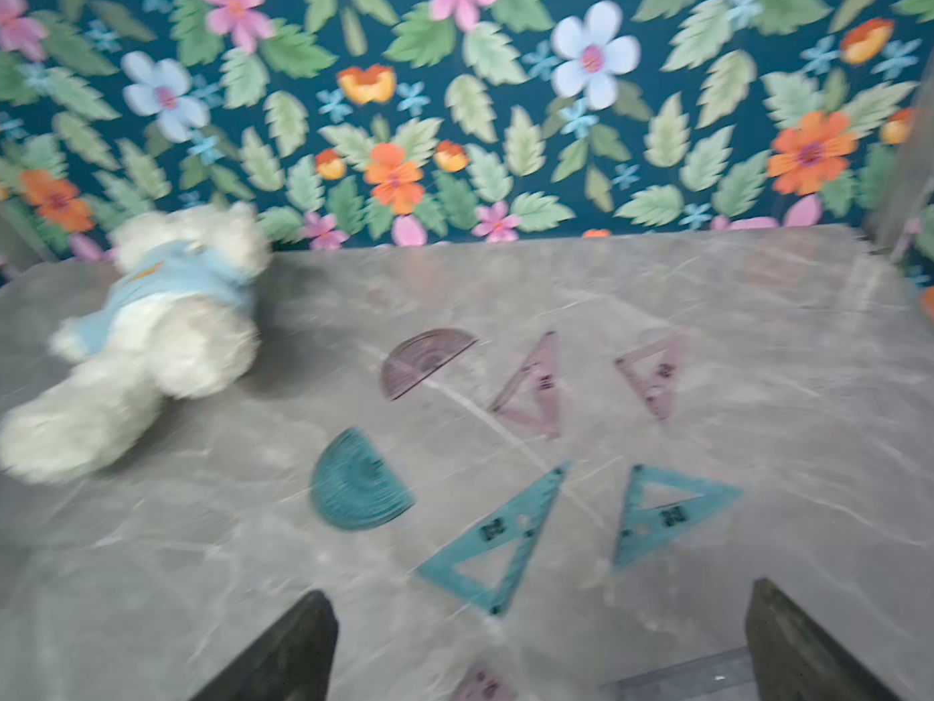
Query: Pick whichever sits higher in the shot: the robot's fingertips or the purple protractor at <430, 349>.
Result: In the shot, the purple protractor at <430, 349> appears higher than the robot's fingertips.
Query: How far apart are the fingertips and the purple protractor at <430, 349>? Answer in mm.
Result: Something like 367mm.
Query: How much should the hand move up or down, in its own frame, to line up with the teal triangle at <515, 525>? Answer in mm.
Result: Shift 148mm down.
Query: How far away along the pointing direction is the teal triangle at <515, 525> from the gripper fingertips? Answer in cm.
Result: Close to 16.8cm.
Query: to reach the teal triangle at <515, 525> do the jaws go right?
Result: no
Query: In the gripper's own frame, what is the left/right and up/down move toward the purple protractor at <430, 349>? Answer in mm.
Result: Go 100mm to the left and 103mm down.
